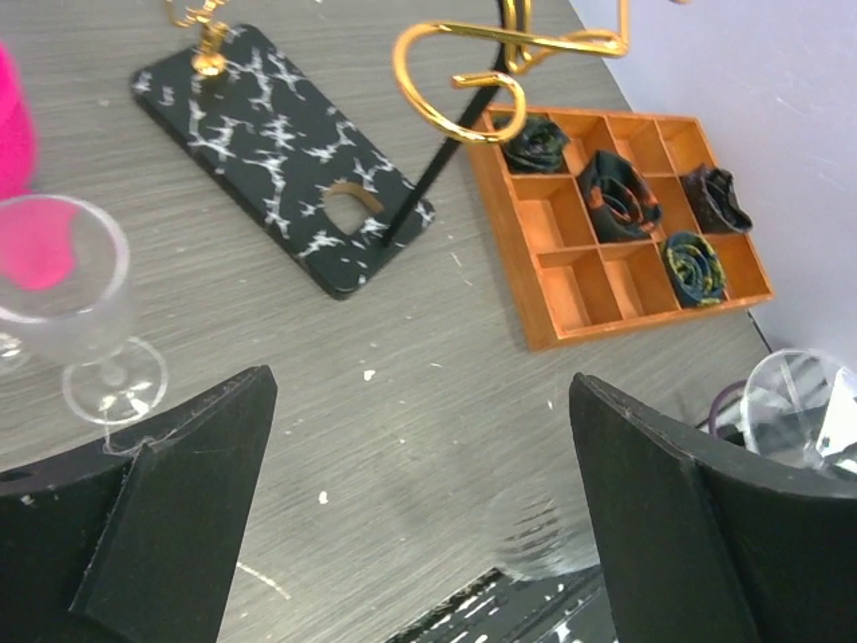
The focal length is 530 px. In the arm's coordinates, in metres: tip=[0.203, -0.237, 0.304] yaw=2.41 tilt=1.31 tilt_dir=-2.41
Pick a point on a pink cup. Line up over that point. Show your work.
Pink cup: pixel (14, 164)
Where the gripper would land: (279, 485)
Gap right in the picture ≈ -0.174 m
Gap up in the picture ≈ 0.145 m
Picture right, in the arm's axes = (cos(yaw), sin(yaw)) = (cos(2.41), sin(2.41)) = (-0.744, 0.668)
Picture up, in the arm's axes = (-sin(yaw), cos(yaw)) = (-0.668, -0.744)
Move = gap right × picture right + gap up × picture up = -0.174 × (-0.744, 0.668) + 0.145 × (-0.668, -0.744) = (0.033, -0.224) m
Target = tip + move = (0.203, -0.237) + (0.033, -0.224) = (0.236, -0.461) m
Length of the move = √(0.033² + (-0.224)²) = 0.226 m
Lined up to begin with (within 0.02 m)? 0.226 ≥ 0.02, so no
